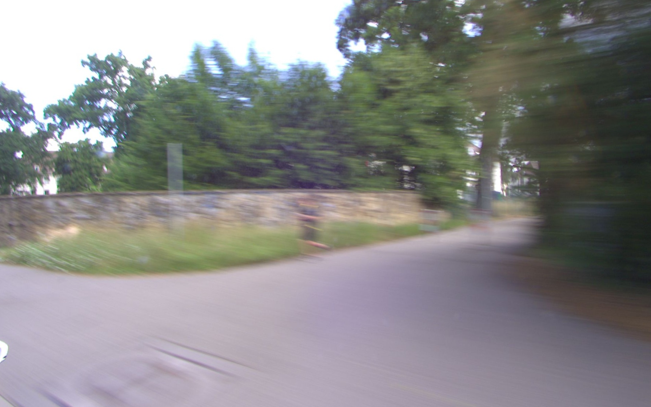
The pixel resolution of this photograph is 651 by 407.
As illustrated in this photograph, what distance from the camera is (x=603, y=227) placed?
5260mm

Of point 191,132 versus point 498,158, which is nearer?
point 498,158

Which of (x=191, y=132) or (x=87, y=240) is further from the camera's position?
(x=191, y=132)

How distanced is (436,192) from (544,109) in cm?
1176

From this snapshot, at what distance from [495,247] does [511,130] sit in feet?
12.6

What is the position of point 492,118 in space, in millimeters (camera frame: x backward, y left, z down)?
(-7609, -3539, -1745)

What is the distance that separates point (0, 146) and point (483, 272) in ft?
185

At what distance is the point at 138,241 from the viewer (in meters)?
8.67

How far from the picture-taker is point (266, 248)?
362 inches

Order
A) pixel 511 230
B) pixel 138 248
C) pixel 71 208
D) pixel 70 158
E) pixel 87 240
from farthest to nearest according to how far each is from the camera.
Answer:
pixel 70 158 > pixel 511 230 > pixel 71 208 > pixel 87 240 > pixel 138 248

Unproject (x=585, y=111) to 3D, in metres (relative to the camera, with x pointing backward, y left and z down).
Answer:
(-5.20, -3.77, -1.29)

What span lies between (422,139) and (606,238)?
1202 cm

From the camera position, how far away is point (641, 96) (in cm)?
348

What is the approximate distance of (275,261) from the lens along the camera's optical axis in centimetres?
860

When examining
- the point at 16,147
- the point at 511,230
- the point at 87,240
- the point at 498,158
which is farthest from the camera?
the point at 16,147

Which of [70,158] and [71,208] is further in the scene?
[70,158]

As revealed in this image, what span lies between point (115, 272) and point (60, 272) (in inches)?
53.8

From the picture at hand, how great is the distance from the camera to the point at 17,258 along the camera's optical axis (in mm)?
9898

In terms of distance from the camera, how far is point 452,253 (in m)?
8.79

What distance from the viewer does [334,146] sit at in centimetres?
1645

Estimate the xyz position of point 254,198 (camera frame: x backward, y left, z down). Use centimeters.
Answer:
(-1356, 272, -20)

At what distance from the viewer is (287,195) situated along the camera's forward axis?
13899mm

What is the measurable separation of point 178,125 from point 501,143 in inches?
489
